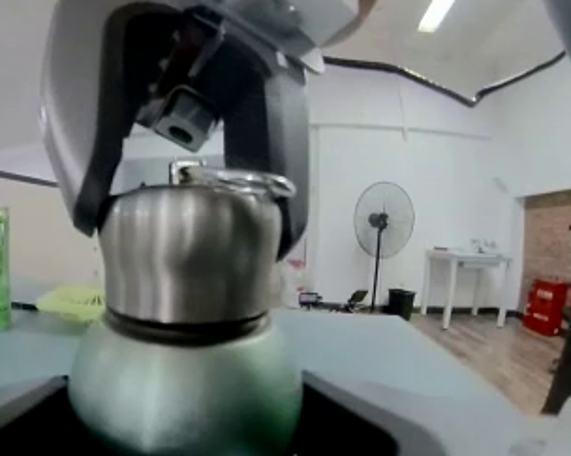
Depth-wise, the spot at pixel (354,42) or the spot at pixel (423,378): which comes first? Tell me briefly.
Looks like the spot at pixel (423,378).
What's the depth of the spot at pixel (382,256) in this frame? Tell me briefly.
About 3.27 meters.
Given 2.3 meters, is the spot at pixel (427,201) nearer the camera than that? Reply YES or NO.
NO.
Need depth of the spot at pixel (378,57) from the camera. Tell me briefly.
Depth: 3.41 meters.
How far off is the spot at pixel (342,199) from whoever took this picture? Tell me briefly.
Estimated at 3.42 meters.
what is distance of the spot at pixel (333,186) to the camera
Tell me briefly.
Close to 3.41 meters.
